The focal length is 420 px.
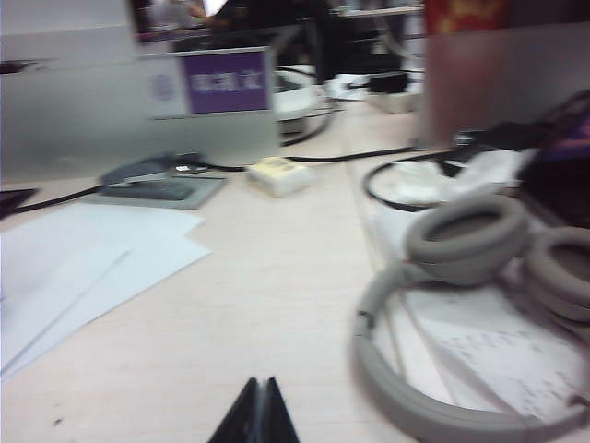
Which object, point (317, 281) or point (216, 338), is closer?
point (216, 338)

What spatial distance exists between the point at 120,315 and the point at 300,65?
2.751ft

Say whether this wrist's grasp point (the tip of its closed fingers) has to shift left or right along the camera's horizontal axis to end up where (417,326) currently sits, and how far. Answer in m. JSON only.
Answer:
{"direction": "right", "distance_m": 0.097}

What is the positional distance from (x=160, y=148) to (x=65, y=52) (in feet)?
0.85

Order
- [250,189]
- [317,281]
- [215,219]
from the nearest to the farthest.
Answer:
[317,281]
[215,219]
[250,189]

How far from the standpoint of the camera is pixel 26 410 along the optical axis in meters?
0.28

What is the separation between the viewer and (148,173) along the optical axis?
55.6cm

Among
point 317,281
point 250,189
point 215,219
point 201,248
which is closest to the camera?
point 317,281

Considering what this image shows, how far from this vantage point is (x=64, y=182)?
0.67m

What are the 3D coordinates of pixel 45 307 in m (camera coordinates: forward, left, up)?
(0.381, 0.230, -0.079)

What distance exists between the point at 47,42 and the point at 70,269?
48.7cm

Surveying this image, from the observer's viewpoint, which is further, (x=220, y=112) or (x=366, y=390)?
(x=220, y=112)

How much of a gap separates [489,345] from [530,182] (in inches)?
8.51

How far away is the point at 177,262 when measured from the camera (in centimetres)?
42.8

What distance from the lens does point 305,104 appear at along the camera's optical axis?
0.74 m

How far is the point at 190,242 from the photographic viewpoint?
1.516ft

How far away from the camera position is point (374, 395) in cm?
26.7

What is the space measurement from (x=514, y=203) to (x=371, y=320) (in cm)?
15.4

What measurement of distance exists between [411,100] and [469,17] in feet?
0.77

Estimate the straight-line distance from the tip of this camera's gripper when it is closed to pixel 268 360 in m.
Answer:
0.22

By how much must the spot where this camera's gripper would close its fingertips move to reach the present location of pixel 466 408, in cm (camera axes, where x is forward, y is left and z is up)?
(13.6, -10.0, -6.6)

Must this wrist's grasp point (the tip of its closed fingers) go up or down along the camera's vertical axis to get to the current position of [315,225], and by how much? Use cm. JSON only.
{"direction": "up", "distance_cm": 3.1}

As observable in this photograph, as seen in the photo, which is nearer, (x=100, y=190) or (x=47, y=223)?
(x=47, y=223)

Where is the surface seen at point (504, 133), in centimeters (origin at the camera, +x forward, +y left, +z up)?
(57.8, -28.0, 11.9)

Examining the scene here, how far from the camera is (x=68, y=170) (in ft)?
2.21

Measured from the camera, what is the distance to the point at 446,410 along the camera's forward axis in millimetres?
232

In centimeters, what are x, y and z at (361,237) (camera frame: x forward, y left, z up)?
(43.9, -6.5, -1.8)
